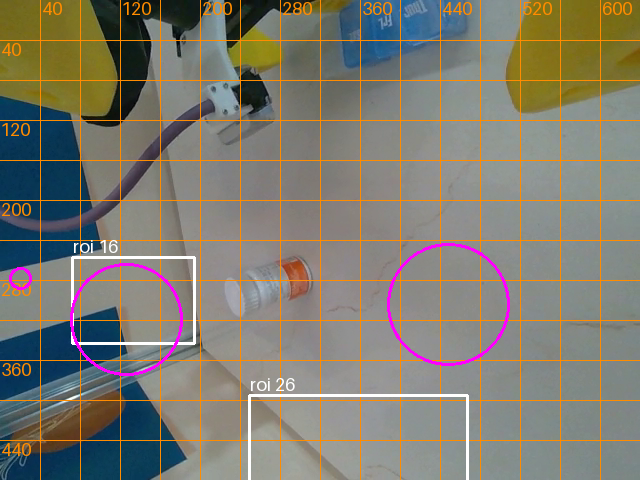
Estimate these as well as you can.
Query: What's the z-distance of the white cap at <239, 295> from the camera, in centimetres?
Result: Around 37 centimetres.
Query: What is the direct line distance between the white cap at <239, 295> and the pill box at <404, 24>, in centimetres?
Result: 26 centimetres
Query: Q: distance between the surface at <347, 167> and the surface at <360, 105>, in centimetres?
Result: approx 5 centimetres
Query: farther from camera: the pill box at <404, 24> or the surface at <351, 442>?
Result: The surface at <351, 442> is farther.
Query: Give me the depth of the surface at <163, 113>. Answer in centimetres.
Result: 64 centimetres from the camera.
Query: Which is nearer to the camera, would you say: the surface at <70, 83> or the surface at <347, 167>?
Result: The surface at <70, 83> is closer.
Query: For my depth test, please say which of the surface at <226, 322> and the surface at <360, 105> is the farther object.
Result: The surface at <226, 322> is further.
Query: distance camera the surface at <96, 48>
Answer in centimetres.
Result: The depth is 9 centimetres.
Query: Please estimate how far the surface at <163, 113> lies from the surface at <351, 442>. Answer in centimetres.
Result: 56 centimetres or so.
